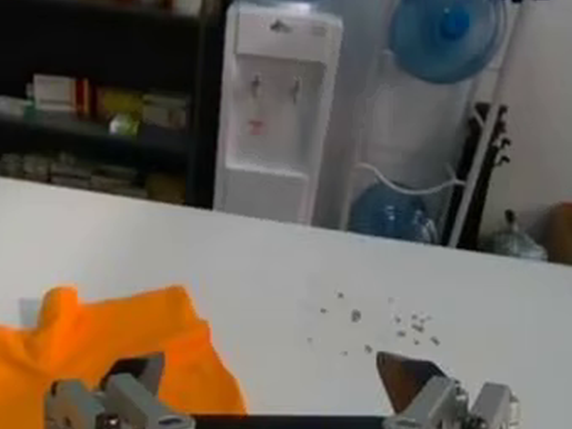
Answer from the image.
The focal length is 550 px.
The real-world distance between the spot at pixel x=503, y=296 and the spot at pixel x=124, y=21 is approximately 160 cm.
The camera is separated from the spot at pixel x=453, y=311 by 52 cm.
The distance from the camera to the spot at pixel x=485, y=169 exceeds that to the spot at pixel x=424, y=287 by 126 cm.
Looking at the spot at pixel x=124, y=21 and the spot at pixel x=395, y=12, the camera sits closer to the spot at pixel x=395, y=12.
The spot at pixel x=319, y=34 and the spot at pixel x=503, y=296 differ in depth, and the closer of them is the spot at pixel x=503, y=296.
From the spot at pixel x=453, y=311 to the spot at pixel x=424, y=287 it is 4 cm.
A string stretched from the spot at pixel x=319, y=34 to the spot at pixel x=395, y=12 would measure 21 cm.
